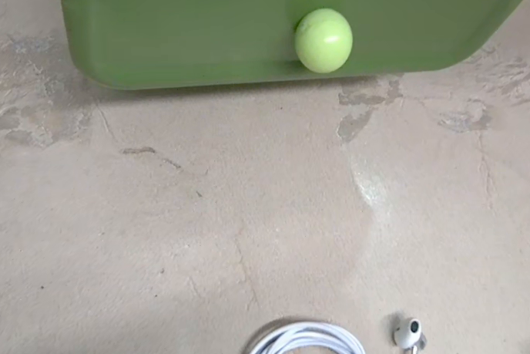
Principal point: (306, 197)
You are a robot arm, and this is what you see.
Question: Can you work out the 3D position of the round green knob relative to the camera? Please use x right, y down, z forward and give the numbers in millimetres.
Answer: (15, -56, 202)

